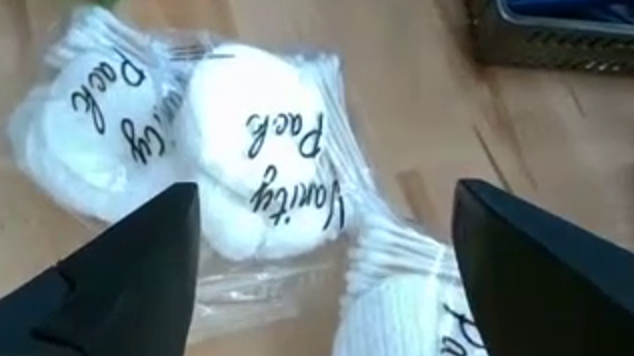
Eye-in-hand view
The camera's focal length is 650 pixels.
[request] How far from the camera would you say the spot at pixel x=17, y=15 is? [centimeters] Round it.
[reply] approximately 27 cm
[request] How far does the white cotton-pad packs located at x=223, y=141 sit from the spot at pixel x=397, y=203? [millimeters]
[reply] approximately 83 mm
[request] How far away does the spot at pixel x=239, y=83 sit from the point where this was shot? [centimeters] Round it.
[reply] approximately 23 cm
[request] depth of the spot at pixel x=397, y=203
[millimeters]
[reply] approximately 268 mm
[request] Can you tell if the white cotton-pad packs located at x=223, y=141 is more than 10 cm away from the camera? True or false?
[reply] true
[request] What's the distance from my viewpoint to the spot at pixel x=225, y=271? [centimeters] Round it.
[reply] approximately 22 cm
